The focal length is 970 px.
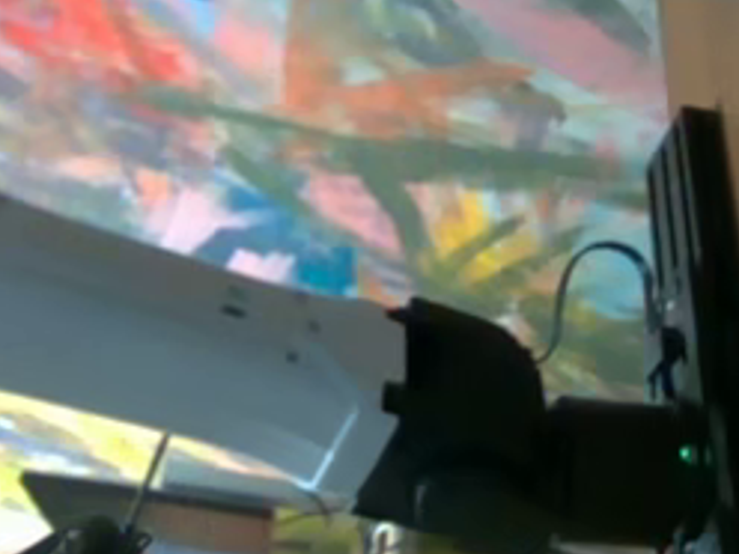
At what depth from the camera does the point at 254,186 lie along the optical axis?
1.237m

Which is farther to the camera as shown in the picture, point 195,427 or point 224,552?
point 224,552

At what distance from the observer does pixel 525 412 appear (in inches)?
15.13

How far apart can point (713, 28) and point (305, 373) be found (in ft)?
1.059

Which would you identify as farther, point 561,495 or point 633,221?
point 633,221

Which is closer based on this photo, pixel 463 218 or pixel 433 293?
pixel 463 218

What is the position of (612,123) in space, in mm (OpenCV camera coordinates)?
(271, -172, 1052)

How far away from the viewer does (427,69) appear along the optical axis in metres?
1.022

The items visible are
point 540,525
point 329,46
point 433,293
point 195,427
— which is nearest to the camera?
point 195,427

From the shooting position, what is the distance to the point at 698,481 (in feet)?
1.292

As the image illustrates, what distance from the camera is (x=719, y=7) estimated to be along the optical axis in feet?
1.686

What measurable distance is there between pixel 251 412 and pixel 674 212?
0.250 m

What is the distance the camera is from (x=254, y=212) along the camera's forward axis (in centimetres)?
128.8

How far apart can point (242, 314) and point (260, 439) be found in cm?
4.4

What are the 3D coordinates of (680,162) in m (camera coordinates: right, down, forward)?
(0.164, -0.060, 0.492)

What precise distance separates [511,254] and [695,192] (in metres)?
0.832

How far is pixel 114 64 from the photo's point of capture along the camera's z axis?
1.074m

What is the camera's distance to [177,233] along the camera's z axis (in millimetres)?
1346

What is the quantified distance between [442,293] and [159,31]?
0.562 meters

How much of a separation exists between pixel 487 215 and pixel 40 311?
0.929m

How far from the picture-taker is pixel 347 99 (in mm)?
1080

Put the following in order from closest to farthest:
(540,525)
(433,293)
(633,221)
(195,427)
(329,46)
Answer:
1. (195,427)
2. (540,525)
3. (329,46)
4. (633,221)
5. (433,293)

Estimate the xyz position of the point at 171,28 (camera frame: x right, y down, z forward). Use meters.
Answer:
(-0.192, -0.251, 1.019)
